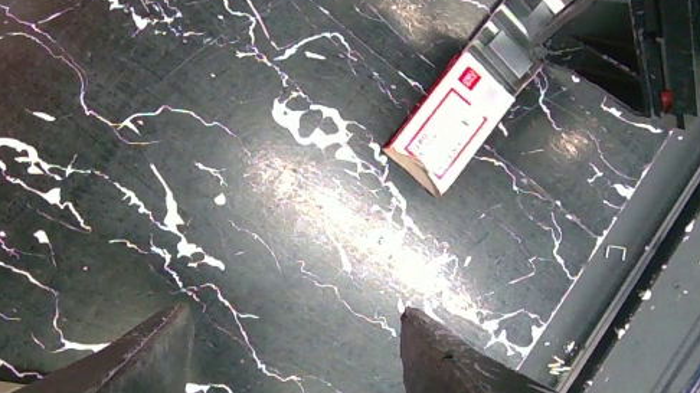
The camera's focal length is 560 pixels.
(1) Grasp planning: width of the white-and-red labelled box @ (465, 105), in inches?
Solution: My estimate is 1.5 in.
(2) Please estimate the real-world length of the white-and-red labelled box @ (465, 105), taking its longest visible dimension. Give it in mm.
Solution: I'd put the white-and-red labelled box @ (465, 105) at 70 mm.
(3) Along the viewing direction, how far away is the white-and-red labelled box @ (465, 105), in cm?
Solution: The camera is 30.0 cm from the white-and-red labelled box @ (465, 105).
